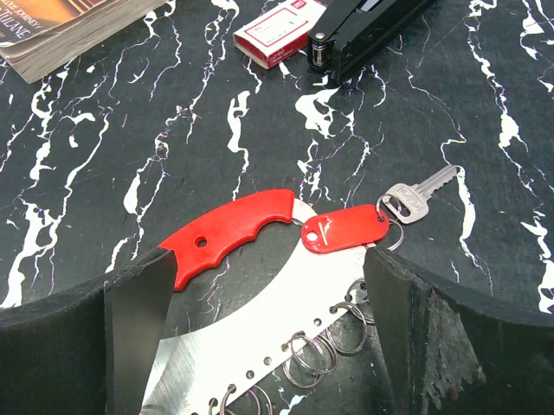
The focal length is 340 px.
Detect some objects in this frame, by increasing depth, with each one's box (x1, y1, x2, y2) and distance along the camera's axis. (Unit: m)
- metal ring: [316, 334, 338, 373]; 0.165 m
- red key tag: [301, 204, 390, 253]; 0.186 m
- knife with red handle: [159, 189, 294, 290]; 0.190 m
- silver key: [383, 164, 457, 225]; 0.199 m
- black stapler: [307, 0, 435, 84]; 0.220 m
- red and white matchbox: [233, 0, 325, 69]; 0.249 m

